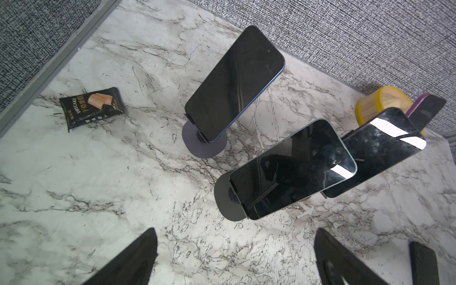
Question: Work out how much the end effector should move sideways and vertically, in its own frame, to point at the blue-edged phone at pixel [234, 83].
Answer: 0.2 centimeters to the right; 6.0 centimeters up

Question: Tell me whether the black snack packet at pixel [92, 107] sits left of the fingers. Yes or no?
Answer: yes

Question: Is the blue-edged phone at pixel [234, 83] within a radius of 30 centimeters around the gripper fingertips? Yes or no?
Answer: yes

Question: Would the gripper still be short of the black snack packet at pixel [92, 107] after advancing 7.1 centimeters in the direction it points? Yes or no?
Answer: yes

